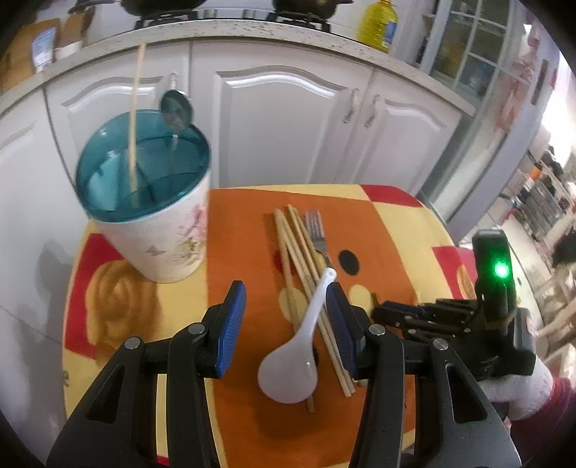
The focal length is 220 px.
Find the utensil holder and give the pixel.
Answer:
[151, 202]

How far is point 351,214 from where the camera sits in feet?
1.073

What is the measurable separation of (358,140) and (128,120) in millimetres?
611

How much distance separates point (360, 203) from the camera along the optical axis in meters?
0.350

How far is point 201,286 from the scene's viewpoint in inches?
8.53

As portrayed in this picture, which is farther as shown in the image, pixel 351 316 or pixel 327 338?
pixel 327 338

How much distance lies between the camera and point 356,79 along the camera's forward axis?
1.455ft

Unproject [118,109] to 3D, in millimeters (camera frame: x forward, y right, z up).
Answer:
(366, -411, 312)

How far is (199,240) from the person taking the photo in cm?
20.0

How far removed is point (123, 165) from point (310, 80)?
46.4 centimetres

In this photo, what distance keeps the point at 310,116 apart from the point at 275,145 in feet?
0.415

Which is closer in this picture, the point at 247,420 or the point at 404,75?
the point at 247,420

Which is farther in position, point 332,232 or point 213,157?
point 213,157

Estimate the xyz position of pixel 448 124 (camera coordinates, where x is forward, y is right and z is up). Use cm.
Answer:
(56.9, 59.5, 40.7)

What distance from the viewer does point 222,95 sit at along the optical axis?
0.432 meters

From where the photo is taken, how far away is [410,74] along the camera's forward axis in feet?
1.338

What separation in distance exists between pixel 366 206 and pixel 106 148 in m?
0.364

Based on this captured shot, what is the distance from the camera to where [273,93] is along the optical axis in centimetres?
45.2
